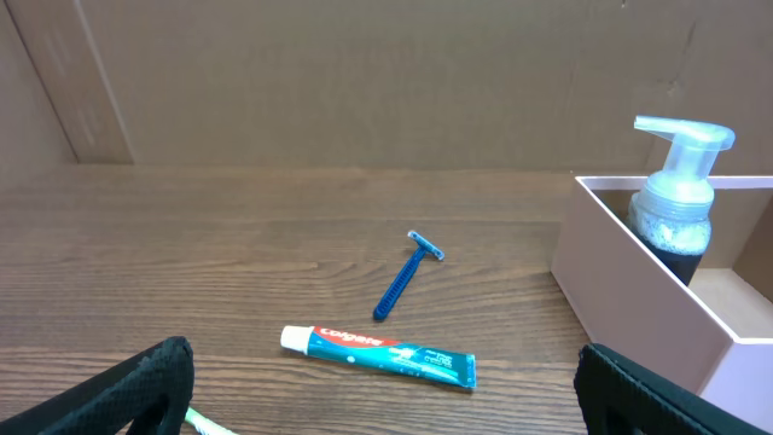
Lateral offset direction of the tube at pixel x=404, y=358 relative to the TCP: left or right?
right
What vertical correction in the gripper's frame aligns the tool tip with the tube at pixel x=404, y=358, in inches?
down by 5.5 inches
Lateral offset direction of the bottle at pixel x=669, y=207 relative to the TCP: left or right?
right
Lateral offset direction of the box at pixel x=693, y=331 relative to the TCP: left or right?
right
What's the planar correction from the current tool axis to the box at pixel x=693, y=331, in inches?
right by 6.3 inches, then down by 2.8 inches
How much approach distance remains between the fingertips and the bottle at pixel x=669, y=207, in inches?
6.6 inches
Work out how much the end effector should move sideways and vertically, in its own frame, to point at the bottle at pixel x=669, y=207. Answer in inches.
right by 7.5 inches, then down by 1.4 inches
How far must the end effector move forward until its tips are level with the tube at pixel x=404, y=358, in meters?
0.136 meters
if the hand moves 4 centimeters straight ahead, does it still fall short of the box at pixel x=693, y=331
yes
